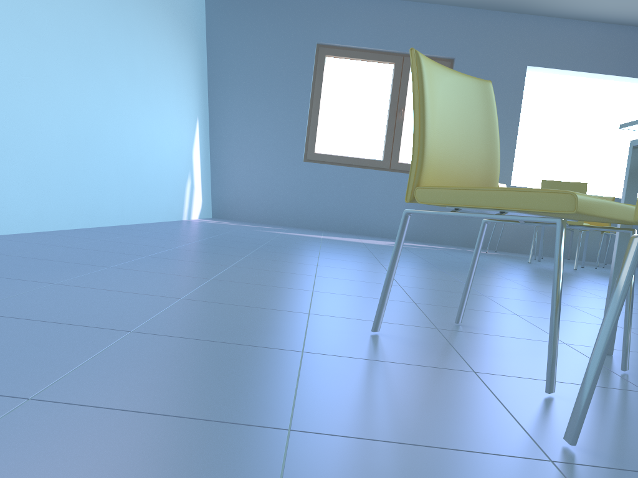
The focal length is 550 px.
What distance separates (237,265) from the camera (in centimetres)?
234

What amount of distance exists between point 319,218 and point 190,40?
7.15 feet

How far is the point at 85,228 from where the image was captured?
3.20 metres

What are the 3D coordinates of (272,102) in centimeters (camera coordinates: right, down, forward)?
(-49, -146, 588)

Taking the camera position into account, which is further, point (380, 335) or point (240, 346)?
point (380, 335)

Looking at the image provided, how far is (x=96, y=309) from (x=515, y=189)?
97cm

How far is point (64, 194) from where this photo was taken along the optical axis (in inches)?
115

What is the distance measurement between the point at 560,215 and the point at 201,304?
0.90 meters

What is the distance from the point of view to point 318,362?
1067mm

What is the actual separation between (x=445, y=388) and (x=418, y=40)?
543 centimetres

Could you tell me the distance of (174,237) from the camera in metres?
3.26

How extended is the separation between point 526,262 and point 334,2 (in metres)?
3.34

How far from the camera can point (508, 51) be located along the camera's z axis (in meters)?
5.81

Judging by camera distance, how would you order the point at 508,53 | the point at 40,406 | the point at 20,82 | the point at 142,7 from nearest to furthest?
the point at 40,406 < the point at 20,82 < the point at 142,7 < the point at 508,53

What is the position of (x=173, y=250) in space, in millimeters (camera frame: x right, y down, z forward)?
(-688, 54, 2611)

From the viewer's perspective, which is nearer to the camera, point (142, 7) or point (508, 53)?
point (142, 7)

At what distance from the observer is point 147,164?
4.01m

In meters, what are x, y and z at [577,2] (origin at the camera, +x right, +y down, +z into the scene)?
(2.50, -2.29, 5.34)

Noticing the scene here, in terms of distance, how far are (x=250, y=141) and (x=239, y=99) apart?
46cm

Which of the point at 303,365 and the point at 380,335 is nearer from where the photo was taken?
the point at 303,365

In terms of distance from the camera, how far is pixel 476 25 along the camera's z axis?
5796 millimetres

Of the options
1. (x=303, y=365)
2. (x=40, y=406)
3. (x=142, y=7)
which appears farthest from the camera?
(x=142, y=7)

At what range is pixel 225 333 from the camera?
1199 mm
